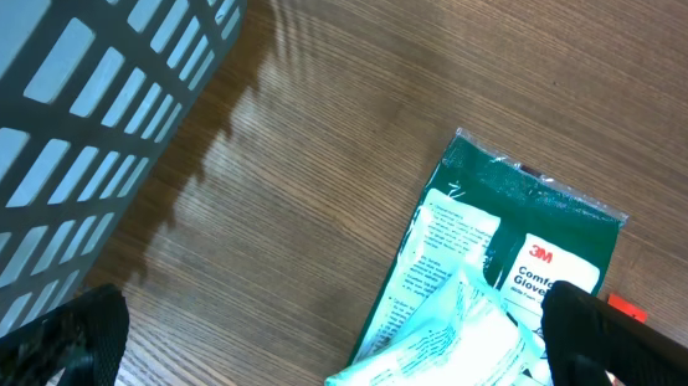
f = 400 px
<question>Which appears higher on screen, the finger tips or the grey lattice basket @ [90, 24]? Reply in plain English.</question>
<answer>In the picture, the grey lattice basket @ [90, 24] appears higher than the finger tips.</answer>
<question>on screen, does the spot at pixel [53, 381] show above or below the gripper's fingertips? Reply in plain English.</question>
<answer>In the image, the spot at pixel [53, 381] is below the gripper's fingertips.</answer>
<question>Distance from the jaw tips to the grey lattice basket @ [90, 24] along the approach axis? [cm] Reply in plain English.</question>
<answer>The grey lattice basket lies ahead of the gripper tips, along the gripper axis, by 5.5cm.</answer>
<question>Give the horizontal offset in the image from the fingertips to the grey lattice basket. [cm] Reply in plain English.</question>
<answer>The side offset from the fingertips to the grey lattice basket works out to 7.4cm to the left.</answer>
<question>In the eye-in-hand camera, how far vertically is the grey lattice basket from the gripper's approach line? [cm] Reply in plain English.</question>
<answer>In the eye-in-hand camera, the up/down gap between the gripper's aim and the grey lattice basket is 5.7cm up.</answer>
